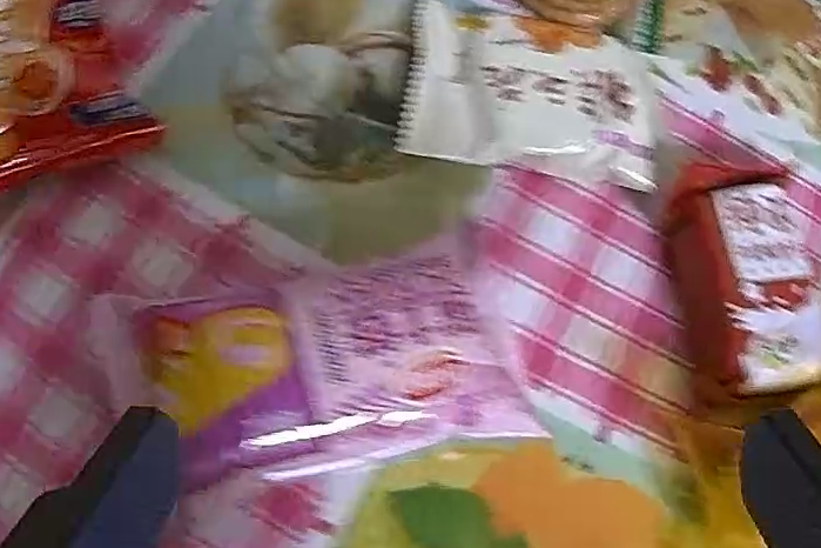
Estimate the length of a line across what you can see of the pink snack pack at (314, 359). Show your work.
Actual span: about 4.5 cm
Edges: (301, 279), (333, 468)
Apparent span = sqrt((333 - 301)^2 + (468 - 279)^2) = 192 px
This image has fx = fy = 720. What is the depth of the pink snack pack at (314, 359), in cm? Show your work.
Distance from the camera = focal length * actual span / apparent span = 720 * 4.5 / 192 = 16.9 cm
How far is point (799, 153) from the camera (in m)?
0.259
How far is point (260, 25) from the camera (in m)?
0.236
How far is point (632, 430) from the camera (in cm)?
20.1
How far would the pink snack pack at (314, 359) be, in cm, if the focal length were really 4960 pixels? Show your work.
Distance from the camera = focal length * actual span / apparent span = 4960 * 4.5 / 192 = 116.2 cm
